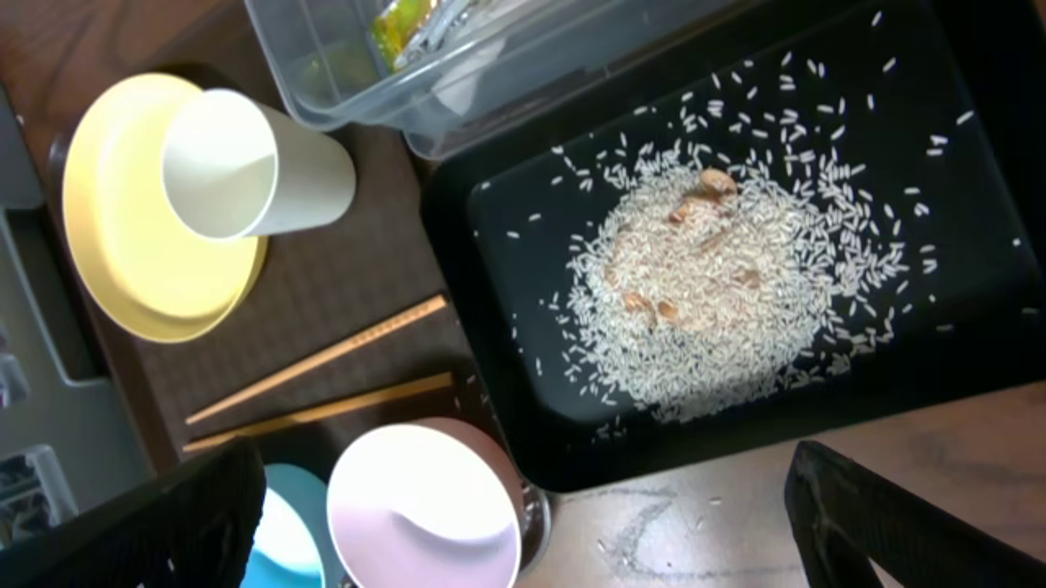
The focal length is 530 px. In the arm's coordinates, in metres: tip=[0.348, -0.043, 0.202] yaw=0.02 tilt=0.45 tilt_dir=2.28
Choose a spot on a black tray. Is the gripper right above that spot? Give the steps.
Black tray: pixel (968, 48)
Going straight down, the gripper lands at: (633, 324)
Gap right in the image ~ 0.144 m
Gap up in the image ~ 0.131 m
Image right, in the arm's axes = (cos(yaw), sin(yaw)) = (cos(0.02), sin(0.02)) = (1.000, 0.020)
Image up, in the arm's axes = (-sin(yaw), cos(yaw)) = (-0.020, 1.000)
Move = gap right * image right + gap up * image up = 0.144 * (1.000, 0.020) + 0.131 * (-0.020, 1.000) = (0.141, 0.134) m
New position = tip + move = (0.348, -0.043) + (0.141, 0.134) = (0.489, 0.091) m
Length of the move = sqrt(0.141**2 + 0.134**2) = 0.195 m
Lined up (within 0.02 m)? 0.195 >= 0.02, so no
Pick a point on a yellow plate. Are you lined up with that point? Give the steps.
Yellow plate: pixel (169, 280)
Going straight down, the gripper lands at: (633, 324)
Gap right in the image ~ -0.337 m
Gap up in the image ~ 0.018 m
Image right, in the arm's axes = (cos(yaw), sin(yaw)) = (cos(0.02), sin(0.02)) = (1.000, 0.020)
Image up, in the arm's axes = (-sin(yaw), cos(yaw)) = (-0.020, 1.000)
Move = gap right * image right + gap up * image up = -0.337 * (1.000, 0.020) + 0.018 * (-0.020, 1.000) = (-0.337, 0.011) m
New position = tip + move = (0.348, -0.043) + (-0.337, 0.011) = (0.011, -0.032) m
Length of the move = sqrt((-0.337)**2 + 0.011**2) = 0.337 m
Lined up (within 0.02 m)? 0.337 >= 0.02, so no
